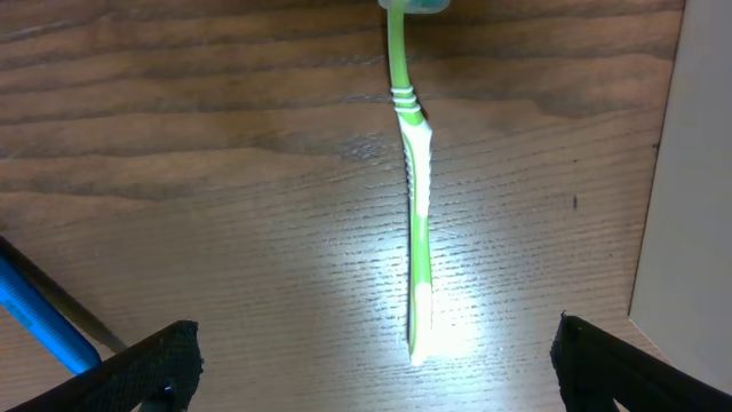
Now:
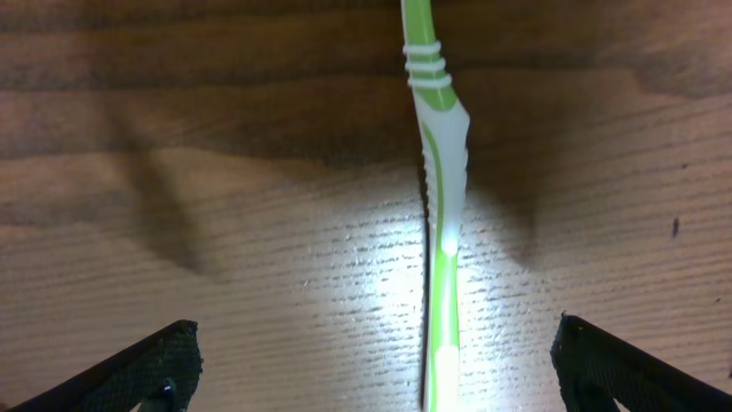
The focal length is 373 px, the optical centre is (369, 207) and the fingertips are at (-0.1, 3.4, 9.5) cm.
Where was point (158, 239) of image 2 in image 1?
[230, 209]
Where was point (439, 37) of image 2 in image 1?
[412, 83]
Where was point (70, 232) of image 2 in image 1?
[174, 204]
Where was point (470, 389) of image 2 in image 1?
[442, 324]
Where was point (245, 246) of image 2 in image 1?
[288, 214]
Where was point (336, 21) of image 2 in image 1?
[351, 71]
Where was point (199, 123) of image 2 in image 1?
[264, 131]
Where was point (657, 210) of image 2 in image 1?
[561, 190]
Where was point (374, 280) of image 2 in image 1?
[374, 239]
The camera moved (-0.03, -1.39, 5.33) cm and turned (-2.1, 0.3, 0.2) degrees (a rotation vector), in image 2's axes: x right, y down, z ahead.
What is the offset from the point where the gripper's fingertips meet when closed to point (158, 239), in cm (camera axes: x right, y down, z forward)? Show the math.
Match in image 1: (230, 209)
Lens distortion: small
Corrected for the turn = (230, 209) rotated by (2.1, -0.3, -0.2) degrees = (228, 196)
Shift in x = 228 - 158 = 70 px
Pixels from centre = 228 - 369 = -141 px
Depth = (focal length * move right - pixels from centre * move ahead) / shift = (373 * (-0.03) - (-141) * 5.33) / 70 = (-11.19 - (-751.53)) / 70 = 740.34 / 70 = 10.6 cm
Right of the camera = (x - centre x) * depth / focal length = (158 - 369) * 10.6 / 373 = -6.0 cm
Down from the camera = (y - centre y) * depth / focal length = (239 - 207) * 10.6 / 373 = 0.9 cm
From the fingertips = (right, down, depth) - fingertips = (-6.0, 0.9, 10.6) - (-0.1, 3.4, 9.5) = (-5.9, -2.5, 1.1) cm
Between the fingers? no
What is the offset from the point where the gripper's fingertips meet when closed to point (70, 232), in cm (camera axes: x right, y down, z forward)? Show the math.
Match in image 1: (174, 204)
Lens distortion: small
Corrected for the turn = (174, 204) rotated by (2.1, -0.3, -0.2) degrees = (171, 191)
Shift in x = 171 - 70 = 101 px
Pixels from centre = 171 - 369 = -198 px
Depth = (focal length * move right - pixels from centre * move ahead) / shift = (373 * (-0.03) - (-198) * 5.33) / 101 = (-11.19 - (-1055.34)) / 101 = 1044.15 / 101 = 10.3 cm
Right of the camera ~ -8.4 cm
Down from the camera ~ 0.7 cm
From the fingertips = (right, down, depth) - fingertips = (-8.4, 0.7, 10.3) - (-0.1, 3.4, 9.5) = (-8.3, -2.7, 0.8) cm
Between the fingers? no
